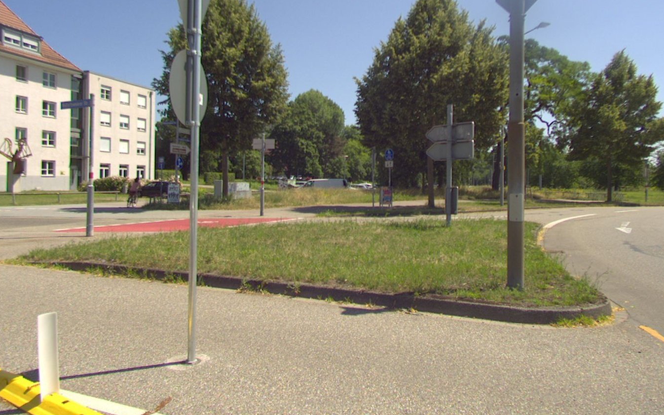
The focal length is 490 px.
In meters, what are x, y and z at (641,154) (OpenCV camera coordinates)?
(23.36, -3.92, 37.18)

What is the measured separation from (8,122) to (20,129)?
1408 millimetres

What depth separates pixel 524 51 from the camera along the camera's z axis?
230 inches

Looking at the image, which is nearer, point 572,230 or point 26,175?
point 572,230

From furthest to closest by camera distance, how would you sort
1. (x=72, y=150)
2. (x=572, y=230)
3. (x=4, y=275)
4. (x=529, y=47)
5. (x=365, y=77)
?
(x=72, y=150) → (x=365, y=77) → (x=572, y=230) → (x=4, y=275) → (x=529, y=47)

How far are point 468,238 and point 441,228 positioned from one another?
6.81 feet

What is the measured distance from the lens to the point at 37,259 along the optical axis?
842 centimetres

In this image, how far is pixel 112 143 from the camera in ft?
174

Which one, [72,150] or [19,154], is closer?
[19,154]

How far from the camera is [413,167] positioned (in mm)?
39623

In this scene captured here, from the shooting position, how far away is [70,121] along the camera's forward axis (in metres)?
47.6

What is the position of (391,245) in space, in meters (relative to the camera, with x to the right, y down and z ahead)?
(1.21, 0.74, 10.07)

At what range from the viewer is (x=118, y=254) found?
8236 mm

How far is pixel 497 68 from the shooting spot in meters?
24.5

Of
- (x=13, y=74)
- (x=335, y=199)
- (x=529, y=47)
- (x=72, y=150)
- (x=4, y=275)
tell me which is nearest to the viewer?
(x=529, y=47)

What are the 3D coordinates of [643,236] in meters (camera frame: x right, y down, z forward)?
(8.51, 0.75, 13.61)

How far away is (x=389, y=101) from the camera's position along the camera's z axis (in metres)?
25.6

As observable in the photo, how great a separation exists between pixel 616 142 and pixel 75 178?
49353mm

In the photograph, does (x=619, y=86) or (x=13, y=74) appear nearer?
(x=619, y=86)

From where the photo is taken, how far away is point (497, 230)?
43.2 feet

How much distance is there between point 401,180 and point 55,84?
33.7m

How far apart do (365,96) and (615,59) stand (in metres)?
23.8

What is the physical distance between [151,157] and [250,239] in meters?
52.9
